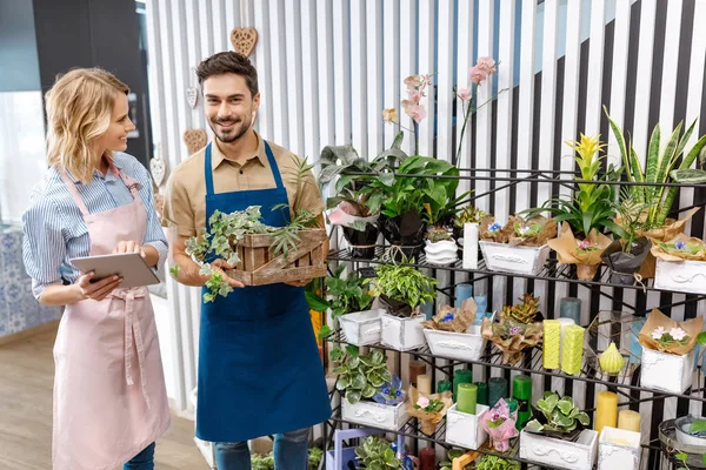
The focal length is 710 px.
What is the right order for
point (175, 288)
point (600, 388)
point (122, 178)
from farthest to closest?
point (175, 288) > point (600, 388) > point (122, 178)

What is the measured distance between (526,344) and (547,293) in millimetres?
339

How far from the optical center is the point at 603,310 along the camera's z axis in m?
2.56

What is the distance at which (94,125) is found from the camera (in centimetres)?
213

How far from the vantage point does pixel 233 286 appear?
2.24m

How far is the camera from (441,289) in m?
2.88

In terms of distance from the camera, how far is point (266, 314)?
94.2 inches

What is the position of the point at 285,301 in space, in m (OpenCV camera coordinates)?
(-0.23, 0.23, 2.42)

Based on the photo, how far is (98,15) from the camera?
17.3ft

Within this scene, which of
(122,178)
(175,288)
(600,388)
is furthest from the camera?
(175,288)

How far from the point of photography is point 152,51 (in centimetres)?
347

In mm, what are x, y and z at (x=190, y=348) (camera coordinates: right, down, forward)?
(-839, 585, 3666)

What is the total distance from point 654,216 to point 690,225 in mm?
227

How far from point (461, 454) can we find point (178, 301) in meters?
1.66

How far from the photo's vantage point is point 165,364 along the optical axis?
474 centimetres

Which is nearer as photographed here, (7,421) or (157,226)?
(157,226)

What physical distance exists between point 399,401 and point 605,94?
1379mm

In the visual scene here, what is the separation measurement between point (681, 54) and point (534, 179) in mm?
654

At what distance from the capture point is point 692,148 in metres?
2.27

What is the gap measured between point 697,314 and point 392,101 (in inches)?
54.2

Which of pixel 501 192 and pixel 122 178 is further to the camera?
pixel 501 192

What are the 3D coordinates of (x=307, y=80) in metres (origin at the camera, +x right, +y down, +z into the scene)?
(-0.19, -0.66, 3.06)

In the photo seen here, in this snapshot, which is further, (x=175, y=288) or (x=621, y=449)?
(x=175, y=288)
